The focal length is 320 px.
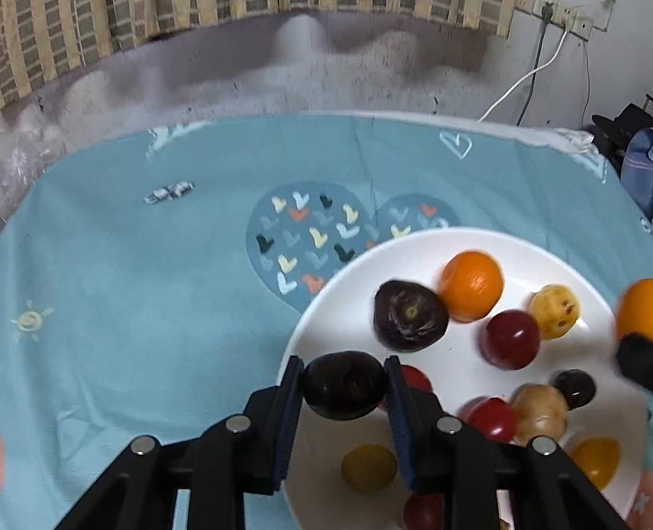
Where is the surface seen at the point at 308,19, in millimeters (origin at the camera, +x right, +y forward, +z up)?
(-52, 607, 599)

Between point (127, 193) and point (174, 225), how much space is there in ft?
0.305

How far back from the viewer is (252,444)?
0.071 meters

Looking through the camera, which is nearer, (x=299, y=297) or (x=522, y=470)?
(x=522, y=470)

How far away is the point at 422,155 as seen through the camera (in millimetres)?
318

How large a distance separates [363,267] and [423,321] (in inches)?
1.95

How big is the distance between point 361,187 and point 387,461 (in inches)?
8.36

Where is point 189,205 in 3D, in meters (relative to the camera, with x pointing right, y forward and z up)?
(-0.122, 0.265, 0.054)

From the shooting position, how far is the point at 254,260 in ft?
0.750

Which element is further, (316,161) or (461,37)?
(461,37)

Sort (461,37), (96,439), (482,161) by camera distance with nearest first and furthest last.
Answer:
(96,439) < (482,161) < (461,37)

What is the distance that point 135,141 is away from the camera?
0.351m

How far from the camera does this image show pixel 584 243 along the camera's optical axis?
24.5cm

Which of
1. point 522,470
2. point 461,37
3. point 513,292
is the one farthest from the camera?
point 461,37

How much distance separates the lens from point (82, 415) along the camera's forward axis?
15.3 cm

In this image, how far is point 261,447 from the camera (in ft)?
0.232

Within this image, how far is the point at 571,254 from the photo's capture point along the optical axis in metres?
0.237

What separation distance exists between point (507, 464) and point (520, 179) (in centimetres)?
33.4

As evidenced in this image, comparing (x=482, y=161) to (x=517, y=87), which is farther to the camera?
(x=517, y=87)

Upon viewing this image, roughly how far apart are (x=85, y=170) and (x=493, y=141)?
53.4 cm

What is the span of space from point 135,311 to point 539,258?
304mm

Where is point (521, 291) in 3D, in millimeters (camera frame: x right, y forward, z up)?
(144, 206, -18)

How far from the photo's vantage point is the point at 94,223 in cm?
25.9
